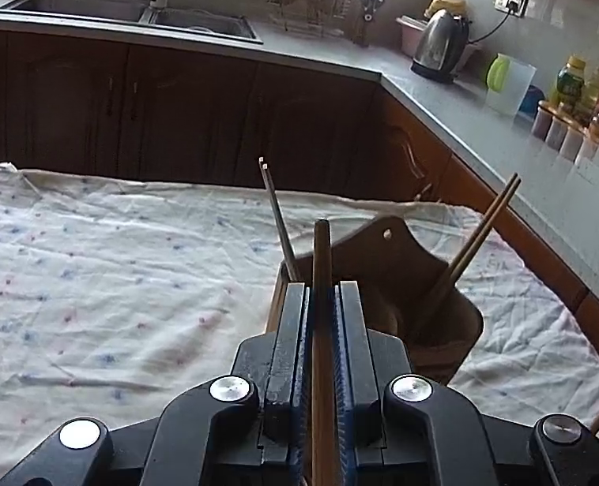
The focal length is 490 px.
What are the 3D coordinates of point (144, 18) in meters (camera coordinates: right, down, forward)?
(-0.475, -0.659, 1.299)

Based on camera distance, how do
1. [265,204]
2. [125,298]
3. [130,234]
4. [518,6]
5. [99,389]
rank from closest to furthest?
[99,389] < [125,298] < [130,234] < [265,204] < [518,6]

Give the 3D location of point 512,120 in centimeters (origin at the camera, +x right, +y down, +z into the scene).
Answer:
(60.8, -33.7, 126.5)

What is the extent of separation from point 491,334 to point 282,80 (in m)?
0.960

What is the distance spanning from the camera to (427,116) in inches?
43.03

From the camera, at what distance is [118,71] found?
117.0 centimetres

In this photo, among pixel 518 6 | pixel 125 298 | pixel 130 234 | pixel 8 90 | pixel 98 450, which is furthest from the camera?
pixel 518 6

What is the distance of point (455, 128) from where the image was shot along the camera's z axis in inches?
40.91

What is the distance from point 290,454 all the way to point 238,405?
0.038 ft

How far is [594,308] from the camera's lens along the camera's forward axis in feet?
2.048

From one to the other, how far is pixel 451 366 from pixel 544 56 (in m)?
1.403

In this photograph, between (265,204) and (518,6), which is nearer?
(265,204)

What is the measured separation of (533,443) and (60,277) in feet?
1.578

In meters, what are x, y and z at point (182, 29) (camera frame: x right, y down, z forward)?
(-0.336, -0.590, 1.248)

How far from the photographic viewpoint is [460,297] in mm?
368

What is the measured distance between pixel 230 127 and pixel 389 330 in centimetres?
111.6

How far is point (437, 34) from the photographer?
4.511ft

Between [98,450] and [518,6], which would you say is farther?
[518,6]

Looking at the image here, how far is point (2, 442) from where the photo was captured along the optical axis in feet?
0.974

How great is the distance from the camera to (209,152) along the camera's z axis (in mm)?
1376

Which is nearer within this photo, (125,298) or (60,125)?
(125,298)

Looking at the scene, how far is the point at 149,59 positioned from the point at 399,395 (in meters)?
1.268

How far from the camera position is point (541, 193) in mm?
830
